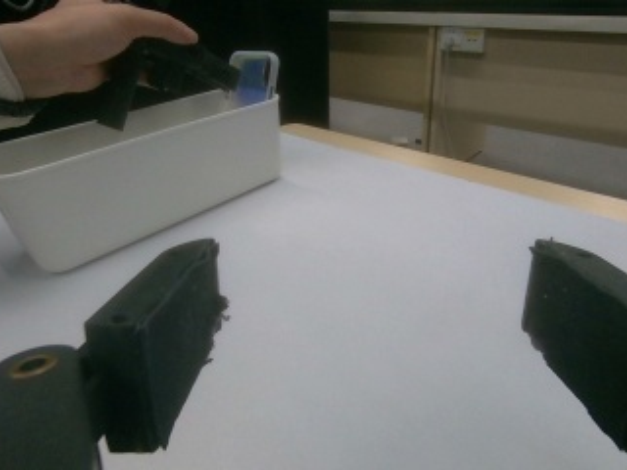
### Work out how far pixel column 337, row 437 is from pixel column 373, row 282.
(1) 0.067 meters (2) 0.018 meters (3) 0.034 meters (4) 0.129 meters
(4)

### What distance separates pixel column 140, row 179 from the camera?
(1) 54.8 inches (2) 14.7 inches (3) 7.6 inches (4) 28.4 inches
(2)

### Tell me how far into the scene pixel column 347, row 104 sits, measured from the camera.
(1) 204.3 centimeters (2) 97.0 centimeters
(1)

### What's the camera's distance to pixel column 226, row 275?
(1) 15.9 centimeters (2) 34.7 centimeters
(2)

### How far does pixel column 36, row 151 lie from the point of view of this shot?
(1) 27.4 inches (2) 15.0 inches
(2)

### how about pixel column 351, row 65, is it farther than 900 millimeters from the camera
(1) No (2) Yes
(2)

